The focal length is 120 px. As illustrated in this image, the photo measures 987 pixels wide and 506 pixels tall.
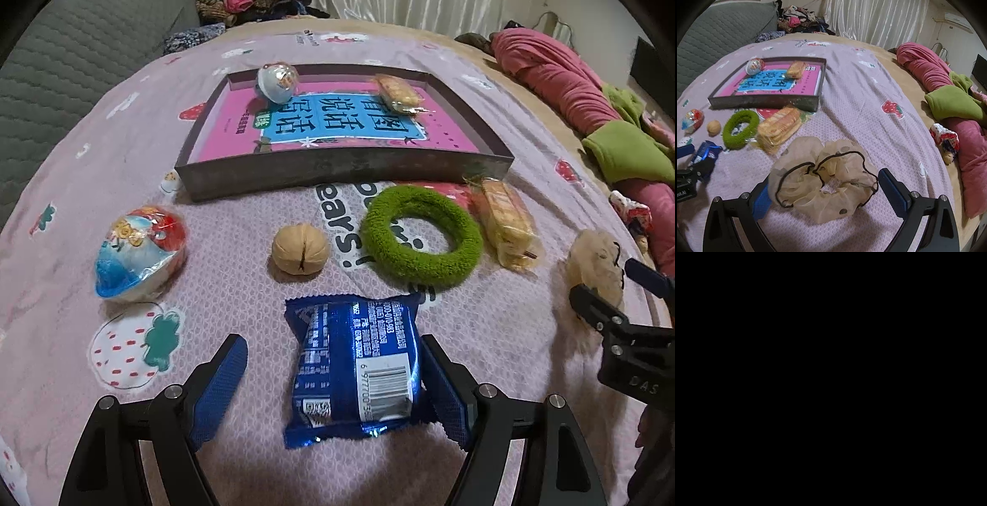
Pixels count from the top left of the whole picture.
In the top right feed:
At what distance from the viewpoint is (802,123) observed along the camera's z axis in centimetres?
19.2

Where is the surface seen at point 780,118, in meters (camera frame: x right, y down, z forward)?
(-0.074, -0.025, 0.161)

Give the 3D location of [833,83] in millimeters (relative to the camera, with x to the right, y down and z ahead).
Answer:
(6, -134, 285)

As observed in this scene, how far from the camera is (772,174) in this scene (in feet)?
0.275

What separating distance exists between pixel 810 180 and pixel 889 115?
21.8 centimetres

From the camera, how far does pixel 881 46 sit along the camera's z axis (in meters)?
1.903

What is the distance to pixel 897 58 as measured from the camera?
0.633 metres

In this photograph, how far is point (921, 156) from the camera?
0.590ft

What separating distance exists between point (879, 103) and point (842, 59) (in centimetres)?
28.1

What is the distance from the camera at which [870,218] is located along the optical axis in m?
0.111

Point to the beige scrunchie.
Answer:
[822,180]

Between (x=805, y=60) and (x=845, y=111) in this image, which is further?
(x=805, y=60)

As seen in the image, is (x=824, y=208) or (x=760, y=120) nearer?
(x=824, y=208)

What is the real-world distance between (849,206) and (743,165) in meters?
0.141

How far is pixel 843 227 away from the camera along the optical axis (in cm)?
10.4

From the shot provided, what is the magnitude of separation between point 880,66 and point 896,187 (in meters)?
0.541

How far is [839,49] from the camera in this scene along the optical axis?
0.522 metres

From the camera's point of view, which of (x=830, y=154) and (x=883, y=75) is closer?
(x=830, y=154)
